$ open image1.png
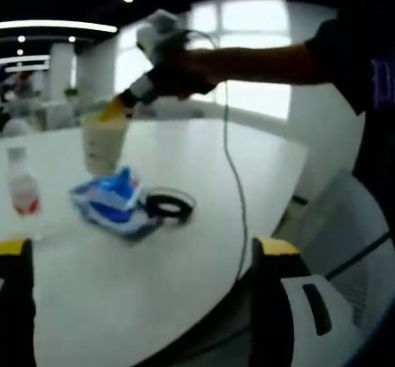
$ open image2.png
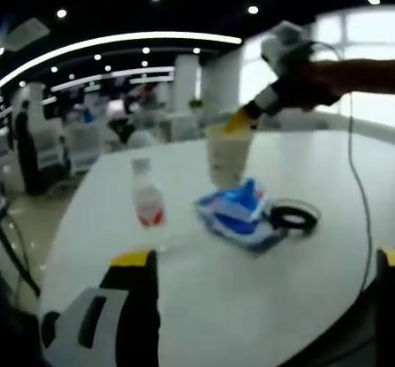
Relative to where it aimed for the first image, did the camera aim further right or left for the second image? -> left
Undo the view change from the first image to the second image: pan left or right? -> right
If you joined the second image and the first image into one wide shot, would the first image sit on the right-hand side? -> yes
